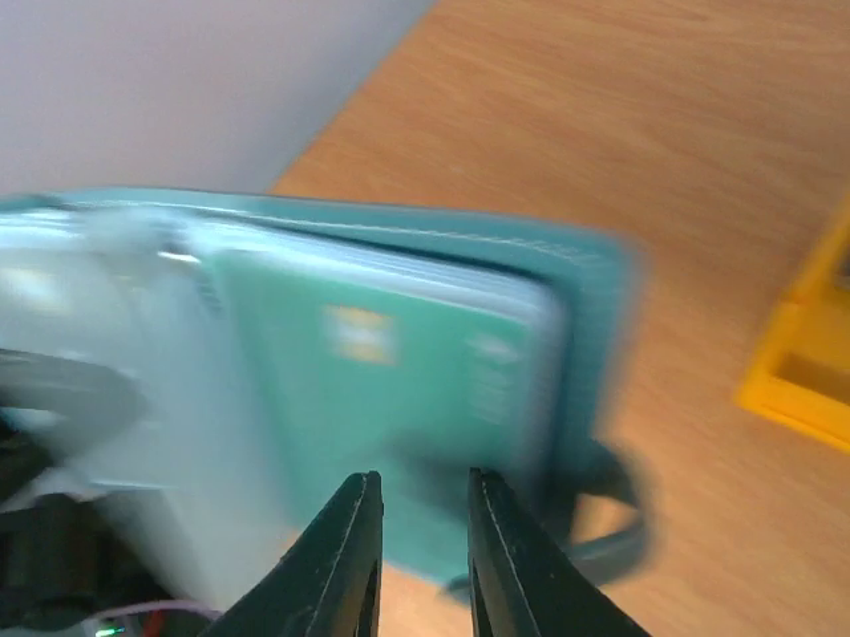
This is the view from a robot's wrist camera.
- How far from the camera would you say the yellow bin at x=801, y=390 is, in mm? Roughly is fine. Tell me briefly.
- 297 millimetres, roughly.
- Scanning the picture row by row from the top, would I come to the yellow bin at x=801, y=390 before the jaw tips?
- Yes.
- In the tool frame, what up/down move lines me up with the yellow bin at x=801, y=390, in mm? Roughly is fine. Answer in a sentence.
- It's 97 millimetres down in the gripper's frame.
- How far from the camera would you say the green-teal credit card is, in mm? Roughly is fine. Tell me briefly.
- 93 millimetres, roughly.
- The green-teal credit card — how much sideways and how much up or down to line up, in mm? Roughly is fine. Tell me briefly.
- Approximately 5 millimetres left and 23 millimetres up.
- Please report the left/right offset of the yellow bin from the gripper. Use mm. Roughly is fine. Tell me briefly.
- About 217 millimetres right.
